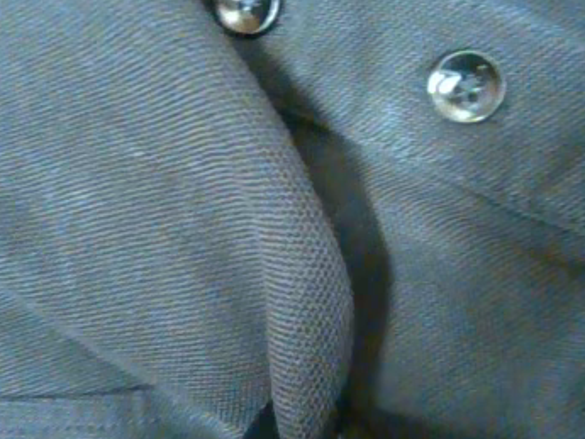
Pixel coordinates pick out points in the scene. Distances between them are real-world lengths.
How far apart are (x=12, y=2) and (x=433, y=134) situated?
0.265 feet

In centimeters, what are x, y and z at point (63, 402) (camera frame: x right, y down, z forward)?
(-4.6, 3.7, 11.0)

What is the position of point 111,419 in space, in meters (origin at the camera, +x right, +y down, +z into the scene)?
(-0.036, 0.039, 0.108)

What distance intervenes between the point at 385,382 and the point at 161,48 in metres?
0.07

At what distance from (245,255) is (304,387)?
2.4 cm

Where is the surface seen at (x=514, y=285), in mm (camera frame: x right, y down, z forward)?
(35, 10, 86)

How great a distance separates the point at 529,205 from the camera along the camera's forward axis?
8.3cm

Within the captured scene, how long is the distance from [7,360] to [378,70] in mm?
92

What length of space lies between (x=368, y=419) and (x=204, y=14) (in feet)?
0.24

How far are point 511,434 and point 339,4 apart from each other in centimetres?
7.5

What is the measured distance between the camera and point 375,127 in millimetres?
89

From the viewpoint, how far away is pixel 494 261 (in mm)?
87

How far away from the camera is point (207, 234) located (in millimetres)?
95

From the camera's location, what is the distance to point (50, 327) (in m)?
0.11

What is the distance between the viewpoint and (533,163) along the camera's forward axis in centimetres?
8.2

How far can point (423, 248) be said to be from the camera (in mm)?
90

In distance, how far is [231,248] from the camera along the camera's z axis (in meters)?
0.09

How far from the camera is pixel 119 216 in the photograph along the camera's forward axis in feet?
0.32
